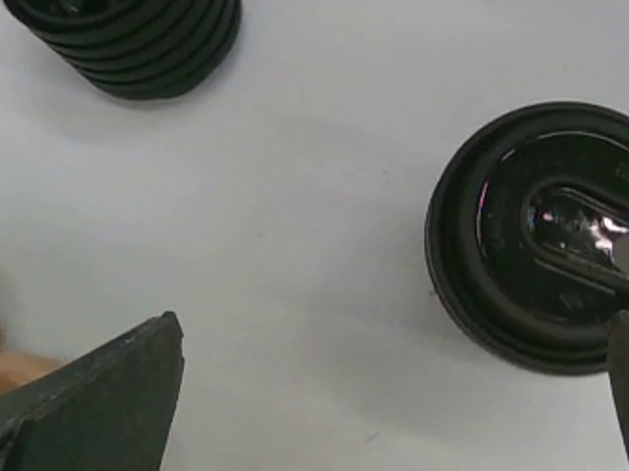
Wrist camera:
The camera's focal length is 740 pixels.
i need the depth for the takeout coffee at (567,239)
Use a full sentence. The depth of the takeout coffee at (567,239) is 8.5 inches.
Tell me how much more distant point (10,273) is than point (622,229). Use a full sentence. With point (622,229) set to zero depth, point (10,273) sits at 6.5 inches.
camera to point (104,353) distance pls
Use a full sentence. From the lens, point (104,353) is about 5.0 inches away.
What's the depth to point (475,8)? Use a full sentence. Point (475,8) lies at roughly 14.2 inches from the camera.
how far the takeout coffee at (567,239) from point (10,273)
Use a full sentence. A string stretched from the takeout coffee at (567,239) to point (10,273) would measure 11.0 inches.
